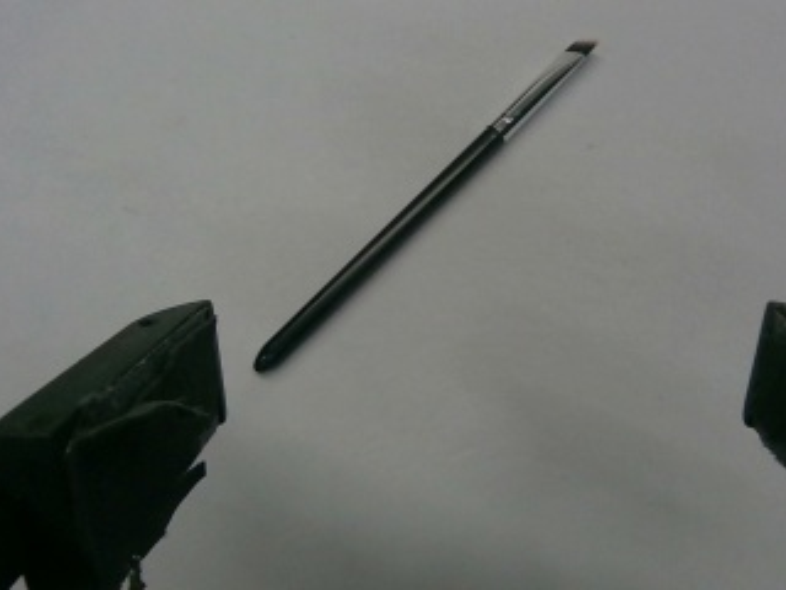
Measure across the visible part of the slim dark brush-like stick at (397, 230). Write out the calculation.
True size ≈ 15.3 cm
Endpoints: (256, 370), (589, 42)
Size in the image = √((589 - 256)² + (370 - 42)²) = 467 px
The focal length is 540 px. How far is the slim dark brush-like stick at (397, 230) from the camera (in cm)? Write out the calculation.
Distance = focal length × true size / size in the image = 540 × 15.3 / 467 = 17.7 cm
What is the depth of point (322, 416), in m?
0.153
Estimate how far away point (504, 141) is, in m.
0.174
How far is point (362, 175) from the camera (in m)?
0.175
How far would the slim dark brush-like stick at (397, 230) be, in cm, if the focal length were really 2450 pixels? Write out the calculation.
Distance = focal length × true size / size in the image = 2450 × 15.3 / 467 = 80.3 cm
